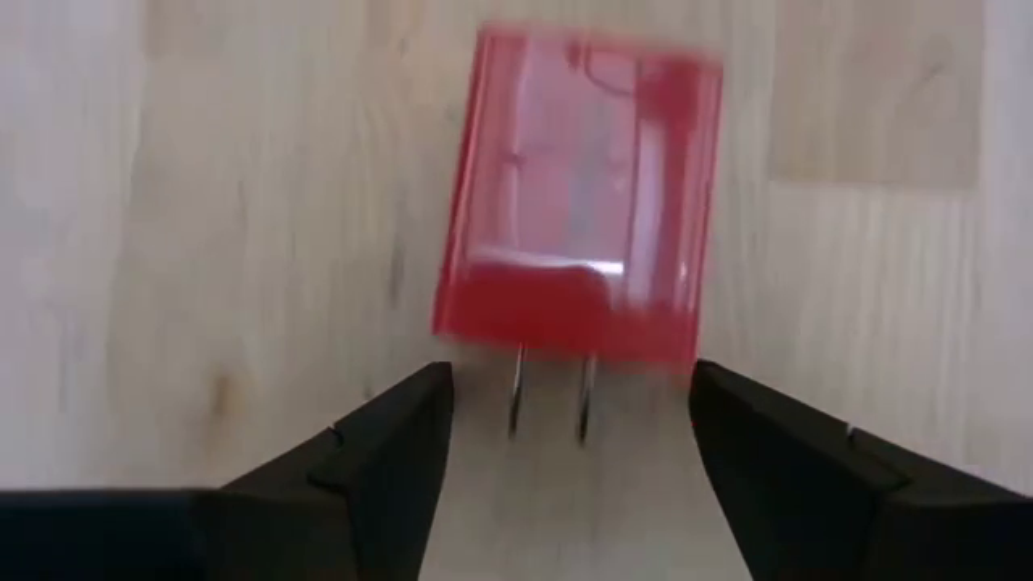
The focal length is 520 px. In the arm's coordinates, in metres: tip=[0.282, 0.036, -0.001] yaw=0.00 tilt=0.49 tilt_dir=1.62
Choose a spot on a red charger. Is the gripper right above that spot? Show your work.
Red charger: at (572, 271)
Spot straight below the gripper: (569, 379)
Error right in the image: about -0.002 m
Error up in the image: about 0.018 m
Image right, in the arm's axes = (cos(yaw), sin(yaw)) = (cos(0.00), sin(0.00)) = (1.000, 0.000)
Image up, in the arm's axes = (-sin(yaw), cos(yaw)) = (0.000, 1.000)
Move = error right * image right + error up * image up = -0.002 * (1.000, 0.000) + 0.018 * (0.000, 1.000) = (-0.002, 0.018) m
New position = tip + move = (0.282, 0.036) + (-0.002, 0.018) = (0.280, 0.054) m
Length of the move = sqrt((-0.002)^2 + 0.018^2) = 0.018 m
Lined up (within 0.02 m)? 0.018 < 0.02, so yes
